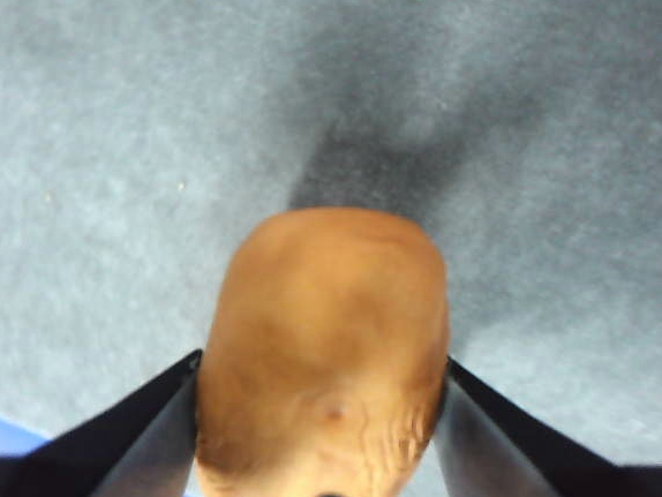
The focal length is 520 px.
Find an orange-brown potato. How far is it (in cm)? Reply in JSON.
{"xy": [323, 367], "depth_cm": 9.5}
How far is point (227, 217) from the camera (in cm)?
14.6
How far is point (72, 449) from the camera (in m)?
0.081
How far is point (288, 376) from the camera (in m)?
0.095
